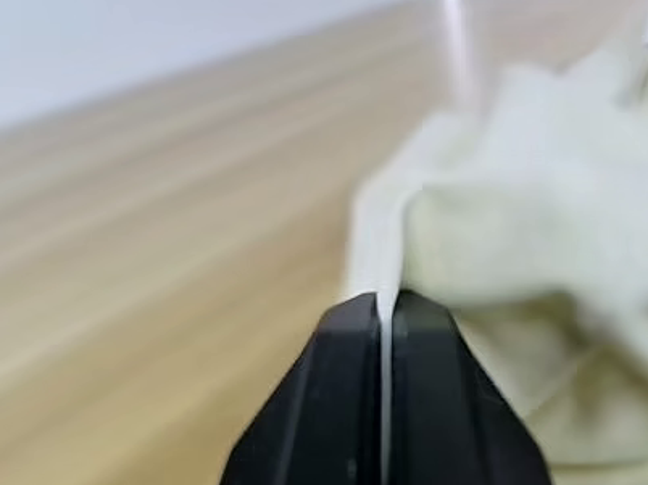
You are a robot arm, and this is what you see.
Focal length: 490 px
For the point at (426, 202) versus the point at (236, 461), the deeper object is the point at (426, 202).
The scene depth at the point at (516, 369) is 91 mm.
Seen from the camera, the point at (348, 342) lies at a depth of 75 mm.
The camera sees the point at (402, 269) at a depth of 90 mm.
The point at (461, 342) is at a depth of 74 mm.
The distance from the camera to the point at (411, 207) comes out to 100 mm.
The 3D distance between the point at (461, 342) and the point at (426, 202) comes to 36 mm.
